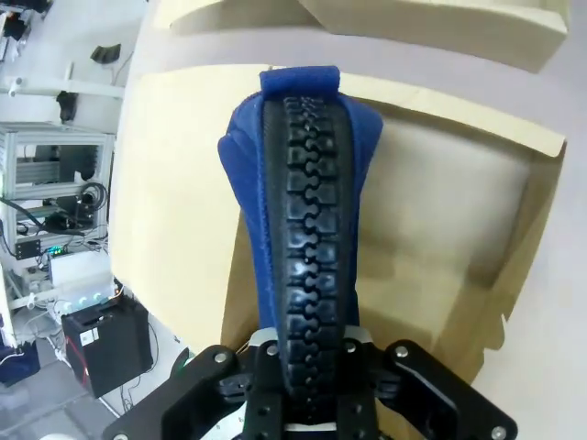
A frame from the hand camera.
[request] Calculate the distance from pixel 541,337 to the navy pouch at 276,184.
[reply] It comes to 27.0 centimeters.
[request] Tell me the distance from the viewpoint to the navy pouch at 276,184.
[reply] It's about 8.5 centimeters away.
[request] Identify whichever of pixel 134,33 and pixel 443,108 lies farther from the camera.
[reply] pixel 134,33
[request] how far between pixel 94,226 and pixel 271,59
[reply] About 195.5 centimeters.
